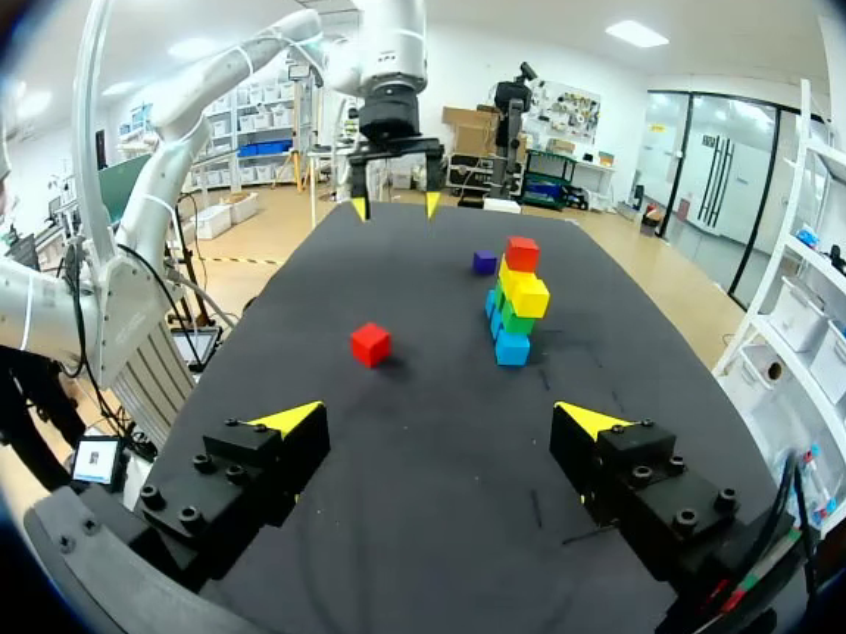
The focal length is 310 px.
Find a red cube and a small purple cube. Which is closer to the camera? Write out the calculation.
Red cube: pixel (371, 344), depth ≈ 30.6 cm
Small purple cube: pixel (486, 261), depth ≈ 50.8 cm
Compare the depths: 30.6 < 50.8
Answer: red cube
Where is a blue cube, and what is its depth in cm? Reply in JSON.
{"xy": [511, 349], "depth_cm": 32.9}
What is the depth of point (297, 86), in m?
3.07
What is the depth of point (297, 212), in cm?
292.1
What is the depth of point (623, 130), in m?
3.73
